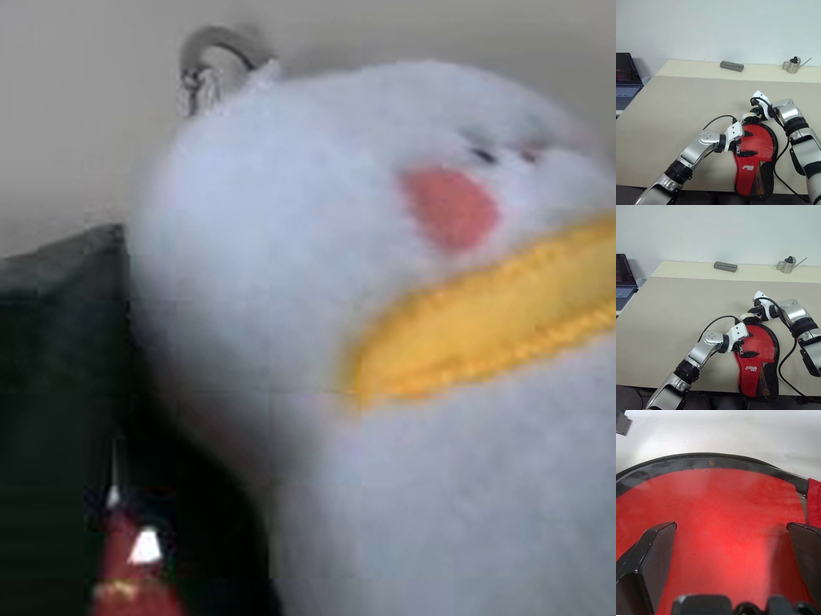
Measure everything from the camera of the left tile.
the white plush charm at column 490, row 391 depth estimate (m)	0.089
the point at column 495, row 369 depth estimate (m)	0.089
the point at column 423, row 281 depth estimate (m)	0.093
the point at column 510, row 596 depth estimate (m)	0.085
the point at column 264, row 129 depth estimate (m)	0.101
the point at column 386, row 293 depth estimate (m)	0.093
